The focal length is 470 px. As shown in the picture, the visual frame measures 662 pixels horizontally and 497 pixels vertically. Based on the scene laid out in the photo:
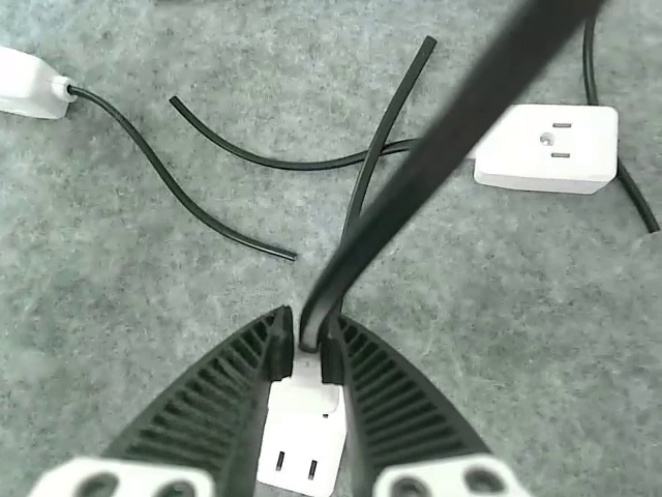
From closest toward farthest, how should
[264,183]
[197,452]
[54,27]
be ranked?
[197,452], [264,183], [54,27]

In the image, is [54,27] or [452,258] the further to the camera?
[54,27]

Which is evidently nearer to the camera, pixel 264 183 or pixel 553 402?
pixel 553 402

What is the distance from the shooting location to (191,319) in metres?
0.20

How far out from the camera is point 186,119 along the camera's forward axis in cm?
21.7

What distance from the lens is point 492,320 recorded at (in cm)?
19.1

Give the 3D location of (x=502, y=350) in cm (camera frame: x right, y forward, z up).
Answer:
(6.5, 18.9, -4.1)

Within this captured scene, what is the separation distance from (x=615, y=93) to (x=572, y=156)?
0.05 m

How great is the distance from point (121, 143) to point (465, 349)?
0.588 ft

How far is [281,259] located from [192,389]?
0.11 metres

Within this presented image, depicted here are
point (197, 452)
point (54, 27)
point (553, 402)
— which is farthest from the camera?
point (54, 27)

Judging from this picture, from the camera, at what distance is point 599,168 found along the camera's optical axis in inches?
6.92

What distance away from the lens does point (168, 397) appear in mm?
93

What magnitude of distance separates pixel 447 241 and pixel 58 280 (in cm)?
17.2

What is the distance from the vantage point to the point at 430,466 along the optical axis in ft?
0.25

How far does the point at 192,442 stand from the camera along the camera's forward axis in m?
0.08

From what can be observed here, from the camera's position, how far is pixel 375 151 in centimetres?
20.4

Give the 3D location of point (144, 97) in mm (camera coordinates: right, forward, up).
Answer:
(-93, 220, 71)

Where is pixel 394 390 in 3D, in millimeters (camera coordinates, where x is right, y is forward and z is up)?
(11, 100, -30)

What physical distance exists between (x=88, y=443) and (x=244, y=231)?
0.358 ft

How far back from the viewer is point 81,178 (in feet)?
0.71

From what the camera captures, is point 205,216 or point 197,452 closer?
point 197,452

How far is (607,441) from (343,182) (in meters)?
0.15
